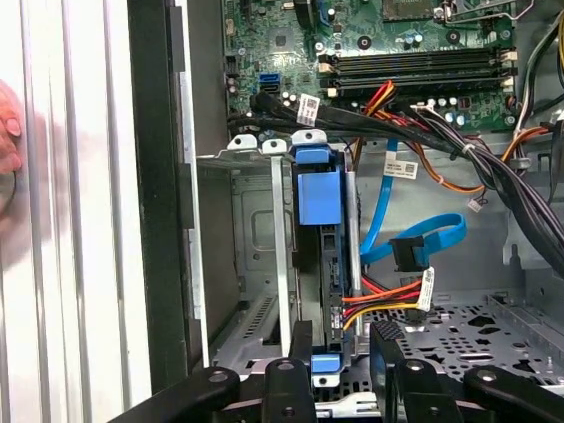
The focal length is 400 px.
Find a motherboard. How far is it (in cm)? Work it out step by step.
Position in the image: (401, 3)
Edges: (226, 37), (512, 37)
Size in pixels = 512 - 226 = 286 px
Physical size ~ 24.2 cm
Distance from the camera = focal length * physical size / size in pixels = 400 * 24.2 / 286 = 33.8 cm
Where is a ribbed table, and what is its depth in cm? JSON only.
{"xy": [80, 243], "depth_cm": 37.1}
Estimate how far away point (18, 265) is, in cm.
37.4
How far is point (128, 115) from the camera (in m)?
0.367
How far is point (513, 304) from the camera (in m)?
0.340
